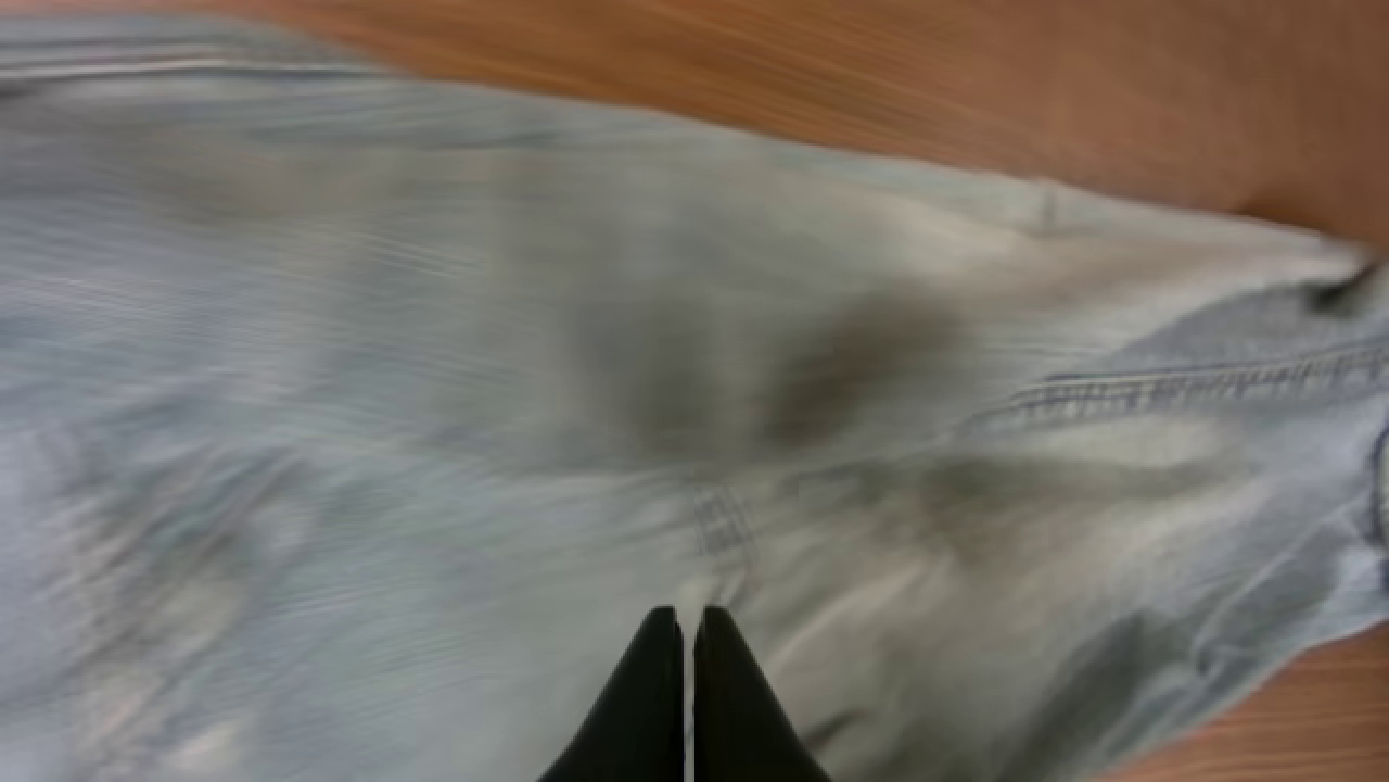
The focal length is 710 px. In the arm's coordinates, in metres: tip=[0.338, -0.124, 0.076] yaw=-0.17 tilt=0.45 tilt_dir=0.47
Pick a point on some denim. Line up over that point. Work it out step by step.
Denim: at (493, 368)
Spot straight below the gripper: (565, 464)
Error right in the image ≈ -0.017 m
Error up in the image ≈ 0.026 m
Image right, in the arm's axes = (cos(yaw), sin(yaw)) = (cos(-0.17), sin(-0.17)) = (0.986, -0.169)
Image up, in the arm's axes = (-sin(yaw), cos(yaw)) = (0.169, 0.986)
Move = error right × image right + error up × image up = -0.017 × (0.986, -0.169) + 0.026 × (0.169, 0.986) = (-0.012, 0.029) m
New position = tip + move = (0.338, -0.124) + (-0.012, 0.029) = (0.326, -0.095) m
Distance to move = √((-0.012)² + 0.029²) = 0.031 m
Already lined up (within 0.02 m)? 0.031 ≥ 0.02, so no
